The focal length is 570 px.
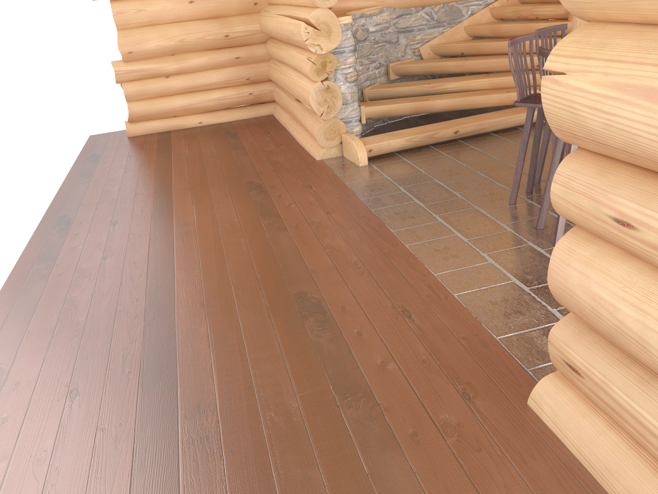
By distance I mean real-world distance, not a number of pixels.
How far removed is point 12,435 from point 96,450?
51cm

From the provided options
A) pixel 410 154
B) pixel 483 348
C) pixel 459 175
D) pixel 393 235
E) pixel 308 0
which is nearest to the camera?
pixel 483 348

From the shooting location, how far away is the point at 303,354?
319 cm

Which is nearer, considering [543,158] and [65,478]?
[65,478]

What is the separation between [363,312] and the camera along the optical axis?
353 cm

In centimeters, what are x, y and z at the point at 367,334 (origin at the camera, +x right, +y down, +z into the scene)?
(23, 51, 330)

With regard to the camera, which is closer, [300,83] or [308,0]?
[308,0]

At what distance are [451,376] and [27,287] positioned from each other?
3.31 metres

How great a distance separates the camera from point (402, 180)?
5.68 metres

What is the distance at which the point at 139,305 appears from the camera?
12.9ft

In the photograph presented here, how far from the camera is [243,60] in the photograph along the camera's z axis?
8923 millimetres

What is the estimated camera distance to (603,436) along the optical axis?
226cm

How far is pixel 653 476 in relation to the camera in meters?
2.04

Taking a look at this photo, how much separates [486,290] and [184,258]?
2.36m

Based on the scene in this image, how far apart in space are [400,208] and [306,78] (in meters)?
2.50

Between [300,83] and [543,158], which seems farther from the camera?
[300,83]

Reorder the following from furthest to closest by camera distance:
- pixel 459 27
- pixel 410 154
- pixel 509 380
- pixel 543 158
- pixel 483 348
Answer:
pixel 459 27, pixel 410 154, pixel 543 158, pixel 483 348, pixel 509 380

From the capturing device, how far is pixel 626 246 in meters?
1.95

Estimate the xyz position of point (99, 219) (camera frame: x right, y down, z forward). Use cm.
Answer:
(-226, -28, 563)

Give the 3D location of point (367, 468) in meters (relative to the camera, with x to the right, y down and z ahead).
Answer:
(0.16, 0.93, 2.40)

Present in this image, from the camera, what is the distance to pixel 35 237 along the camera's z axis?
17.6ft

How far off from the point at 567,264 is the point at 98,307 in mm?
3089

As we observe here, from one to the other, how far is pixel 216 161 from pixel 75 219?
1945 mm
